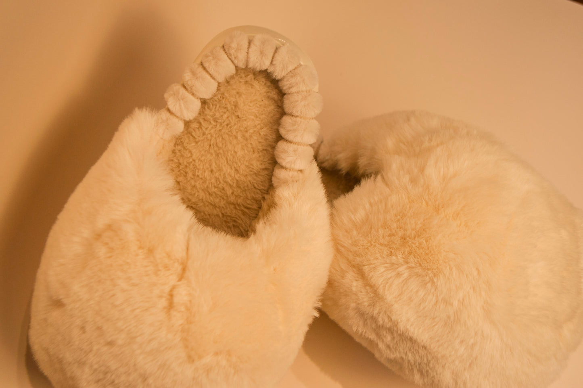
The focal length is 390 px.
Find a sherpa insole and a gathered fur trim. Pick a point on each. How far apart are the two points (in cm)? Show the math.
Sherpa insole: pixel (230, 152), depth ≈ 29.3 cm
Gathered fur trim: pixel (278, 69), depth ≈ 27.0 cm
Offset in the image plane ≈ 6.5 cm
Depth offset = 29.3 - 27.0 = 2.3 cm
Total distance = sqrt(offset in the image plane^2 + depth offset^2) = sqrt(6.5^2 + 2.3^2) = 6.9 cm
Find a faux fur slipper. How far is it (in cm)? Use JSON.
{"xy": [192, 234], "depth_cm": 23.5}
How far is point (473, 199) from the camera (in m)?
0.252
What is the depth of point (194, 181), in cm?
28.9
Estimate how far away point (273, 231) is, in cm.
25.3
